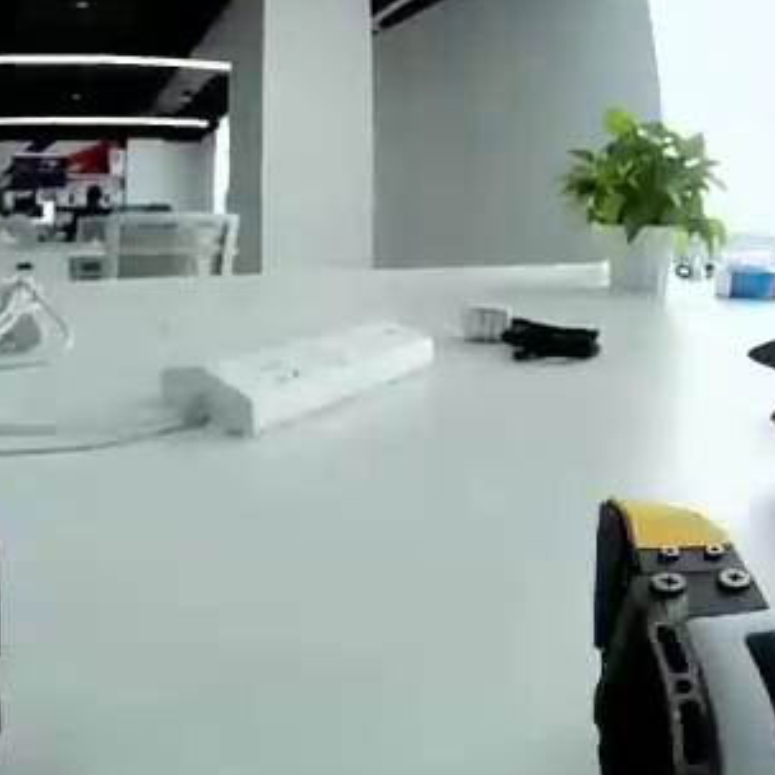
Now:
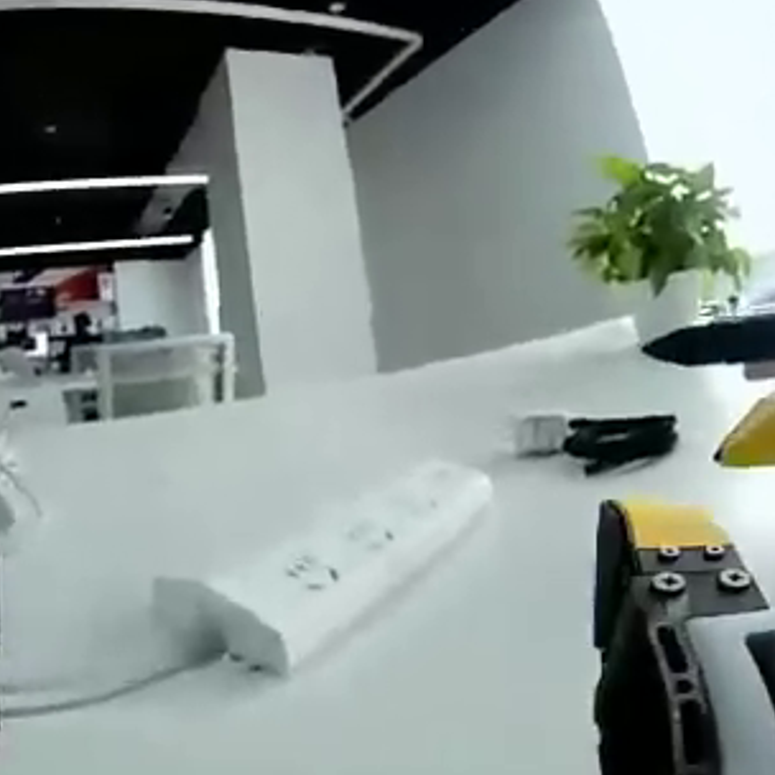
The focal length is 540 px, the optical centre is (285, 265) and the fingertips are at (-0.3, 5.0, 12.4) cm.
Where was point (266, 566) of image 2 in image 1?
[246, 362]
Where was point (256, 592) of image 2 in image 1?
[236, 376]
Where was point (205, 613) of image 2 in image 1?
[199, 392]
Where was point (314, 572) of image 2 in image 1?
[281, 370]
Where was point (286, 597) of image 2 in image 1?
[258, 382]
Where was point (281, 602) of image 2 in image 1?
[254, 385]
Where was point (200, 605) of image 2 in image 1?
[196, 386]
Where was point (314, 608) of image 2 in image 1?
[279, 394]
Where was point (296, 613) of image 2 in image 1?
[265, 394]
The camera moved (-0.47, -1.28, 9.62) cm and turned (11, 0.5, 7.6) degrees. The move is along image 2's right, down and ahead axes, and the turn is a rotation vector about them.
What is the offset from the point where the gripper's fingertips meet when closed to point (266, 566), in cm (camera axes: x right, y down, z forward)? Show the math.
Match in image 1: (246, 362)
Lens distortion: too large to triangulate
Estimated depth ≈ 22.2 cm
Right of the camera ≈ -0.9 cm
Down from the camera ≈ 13.9 cm
From the fingertips = (right, down, depth) - fingertips = (-0.9, 13.9, 22.2) - (-0.3, 5.0, 12.4) = (-0.6, 8.9, 9.8) cm
Would closing now pinch that exact spot? no
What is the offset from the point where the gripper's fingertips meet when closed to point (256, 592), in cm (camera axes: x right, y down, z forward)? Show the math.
Match in image 1: (236, 376)
Lens distortion: too large to triangulate
Estimated depth ≈ 20.0 cm
Right of the camera ≈ -1.2 cm
Down from the camera ≈ 14.0 cm
From the fingertips = (right, down, depth) - fingertips = (-1.2, 14.0, 20.0) - (-0.3, 5.0, 12.4) = (-0.9, 9.0, 7.6) cm
Would closing now pinch that exact spot? no
